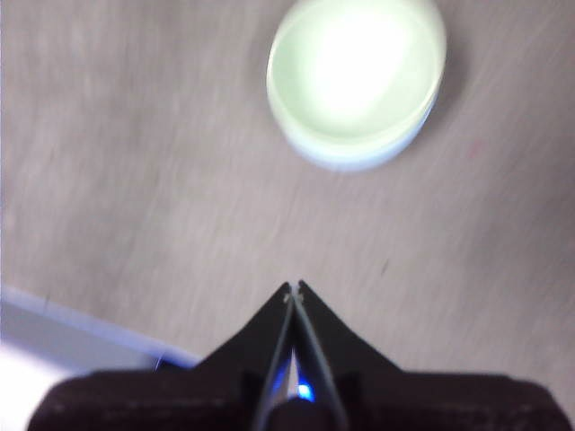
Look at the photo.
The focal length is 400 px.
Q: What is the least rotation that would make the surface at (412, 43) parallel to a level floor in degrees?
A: approximately 82 degrees
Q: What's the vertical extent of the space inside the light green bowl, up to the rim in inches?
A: approximately 3.1 inches
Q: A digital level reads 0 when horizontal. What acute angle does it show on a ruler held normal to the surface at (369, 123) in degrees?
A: approximately 46 degrees
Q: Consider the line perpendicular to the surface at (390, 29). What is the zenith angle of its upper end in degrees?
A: approximately 83 degrees
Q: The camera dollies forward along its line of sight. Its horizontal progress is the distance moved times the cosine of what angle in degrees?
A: approximately 73 degrees
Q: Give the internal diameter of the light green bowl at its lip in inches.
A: approximately 5.1 inches
